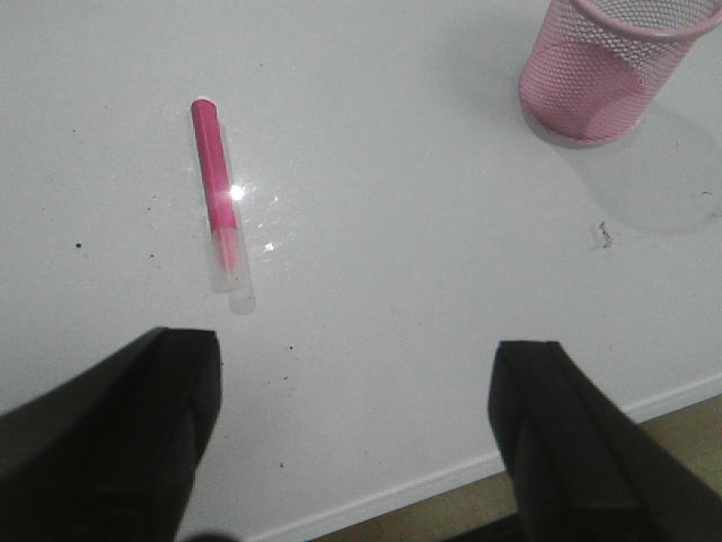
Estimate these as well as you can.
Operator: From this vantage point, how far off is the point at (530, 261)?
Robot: Approx. 33 cm
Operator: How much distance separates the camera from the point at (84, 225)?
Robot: Approx. 34 cm
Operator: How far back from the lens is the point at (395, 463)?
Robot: Approx. 29 cm
